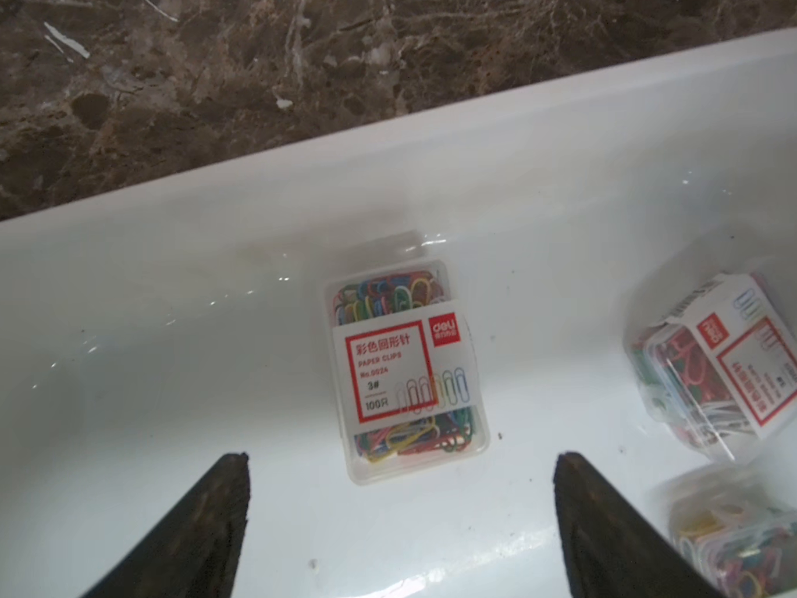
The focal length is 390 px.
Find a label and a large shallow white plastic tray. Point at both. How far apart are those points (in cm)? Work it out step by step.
Label: at (405, 370), depth ≈ 14.0 cm
Large shallow white plastic tray: at (91, 344), depth ≈ 15.6 cm
Gap in the image plane ≈ 12.5 cm
Depth gap = 15.6 − 14.0 = 1.6 cm
Distance = √(gap in the image plane² + depth gap²) = √(12.5² + 1.6²) = 12.6 cm
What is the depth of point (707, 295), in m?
0.16
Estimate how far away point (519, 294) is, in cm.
17.2
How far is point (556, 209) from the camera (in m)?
0.18
